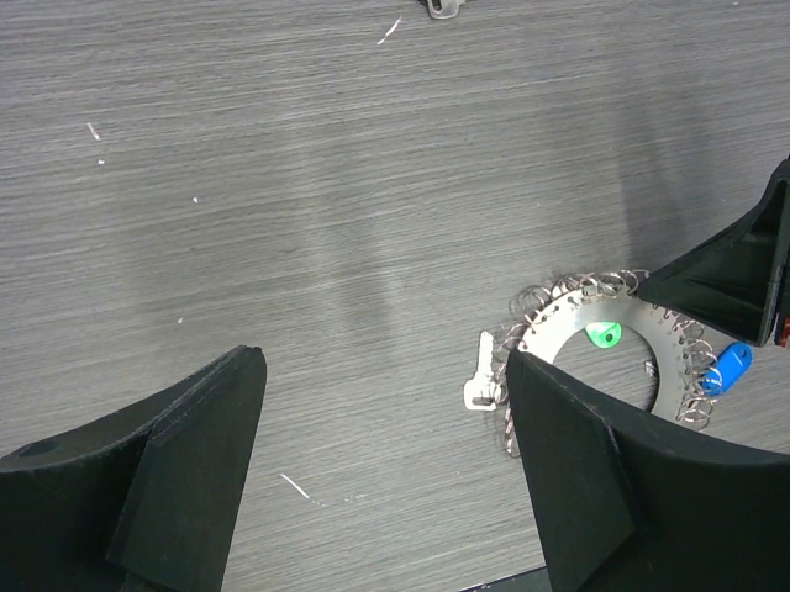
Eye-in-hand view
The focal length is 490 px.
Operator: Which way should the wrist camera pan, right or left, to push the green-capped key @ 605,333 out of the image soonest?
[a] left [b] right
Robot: [a]
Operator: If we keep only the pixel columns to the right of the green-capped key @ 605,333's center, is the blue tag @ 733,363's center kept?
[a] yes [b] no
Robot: [a]
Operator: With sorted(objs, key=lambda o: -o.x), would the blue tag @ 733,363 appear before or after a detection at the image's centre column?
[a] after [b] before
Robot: [b]
